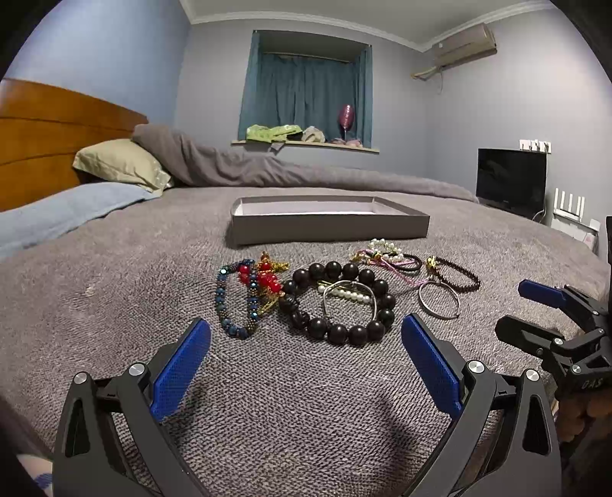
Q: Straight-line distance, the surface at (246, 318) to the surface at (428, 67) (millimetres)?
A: 3410 millimetres
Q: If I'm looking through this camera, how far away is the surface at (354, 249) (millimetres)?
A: 270 millimetres
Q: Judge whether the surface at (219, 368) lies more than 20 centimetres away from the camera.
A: no
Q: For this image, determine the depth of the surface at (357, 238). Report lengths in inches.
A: 12.2 inches
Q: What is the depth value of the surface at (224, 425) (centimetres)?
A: 9.0 centimetres
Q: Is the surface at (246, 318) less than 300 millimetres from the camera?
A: yes
